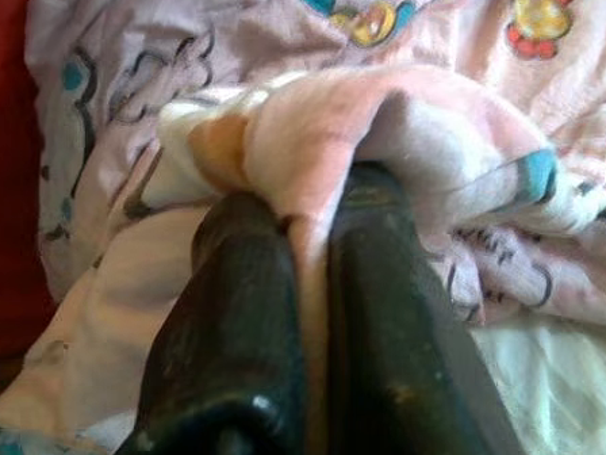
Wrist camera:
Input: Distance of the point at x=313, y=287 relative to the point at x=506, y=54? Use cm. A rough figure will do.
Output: Around 52 cm.
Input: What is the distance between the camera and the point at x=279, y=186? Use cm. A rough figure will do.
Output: I'd say 7 cm.
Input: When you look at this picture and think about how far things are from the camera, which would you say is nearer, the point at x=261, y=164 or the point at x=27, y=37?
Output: Going with the point at x=261, y=164.
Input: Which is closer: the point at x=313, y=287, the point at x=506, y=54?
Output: The point at x=313, y=287, I think.
